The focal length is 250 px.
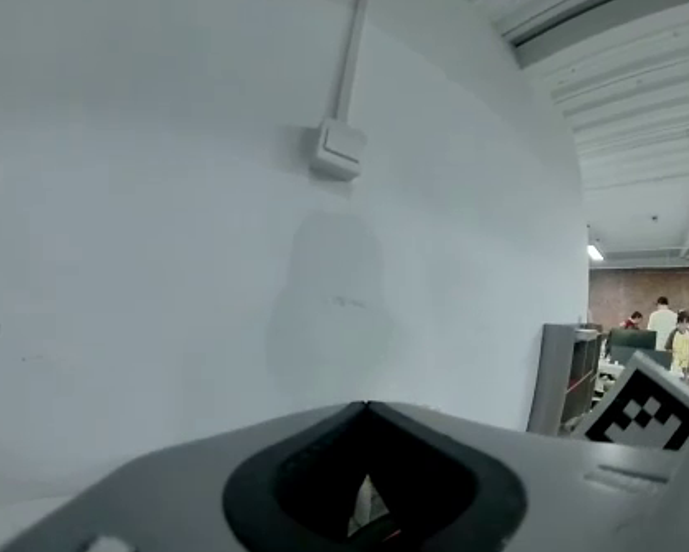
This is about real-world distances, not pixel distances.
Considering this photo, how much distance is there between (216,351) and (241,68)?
18.91 inches

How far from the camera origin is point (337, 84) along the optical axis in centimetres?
44.2

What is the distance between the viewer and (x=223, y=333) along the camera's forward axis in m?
0.350

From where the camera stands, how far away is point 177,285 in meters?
0.325

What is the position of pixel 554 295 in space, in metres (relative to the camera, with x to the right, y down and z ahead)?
(0.974, 0.088, 0.922)

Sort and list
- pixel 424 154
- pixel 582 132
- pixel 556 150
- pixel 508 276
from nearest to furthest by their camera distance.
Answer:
pixel 424 154 → pixel 508 276 → pixel 556 150 → pixel 582 132

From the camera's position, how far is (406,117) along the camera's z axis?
1.711 feet

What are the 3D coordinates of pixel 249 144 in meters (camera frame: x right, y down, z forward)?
(-0.157, -0.214, 0.372)

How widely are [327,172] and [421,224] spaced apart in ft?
0.778

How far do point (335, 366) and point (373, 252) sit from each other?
222mm

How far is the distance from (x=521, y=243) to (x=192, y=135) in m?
0.970

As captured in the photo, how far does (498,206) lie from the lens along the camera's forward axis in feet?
2.256

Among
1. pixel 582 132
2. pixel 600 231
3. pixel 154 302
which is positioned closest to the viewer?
pixel 154 302

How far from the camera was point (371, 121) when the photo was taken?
18.78 inches

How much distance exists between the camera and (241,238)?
367 mm

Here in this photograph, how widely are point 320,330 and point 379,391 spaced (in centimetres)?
18.4

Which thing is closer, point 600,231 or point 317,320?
point 317,320

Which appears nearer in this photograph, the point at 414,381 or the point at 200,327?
the point at 200,327

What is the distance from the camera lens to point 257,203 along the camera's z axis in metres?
0.379

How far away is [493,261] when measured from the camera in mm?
662

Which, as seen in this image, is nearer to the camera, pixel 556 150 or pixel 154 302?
pixel 154 302

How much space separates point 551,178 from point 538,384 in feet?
3.312

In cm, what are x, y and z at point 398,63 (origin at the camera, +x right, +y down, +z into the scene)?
(12.4, -55.1, 52.0)
